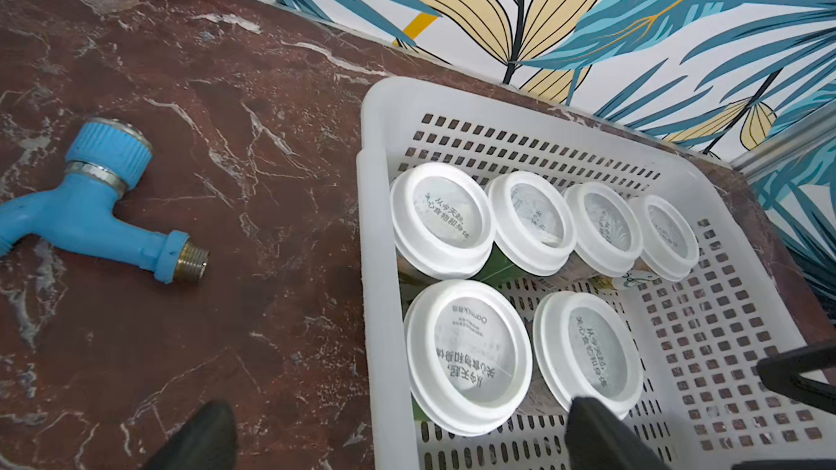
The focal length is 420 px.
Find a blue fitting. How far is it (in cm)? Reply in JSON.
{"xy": [84, 208], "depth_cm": 22.2}
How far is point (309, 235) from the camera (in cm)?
29.9
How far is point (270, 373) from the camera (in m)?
0.24
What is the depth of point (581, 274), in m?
0.32
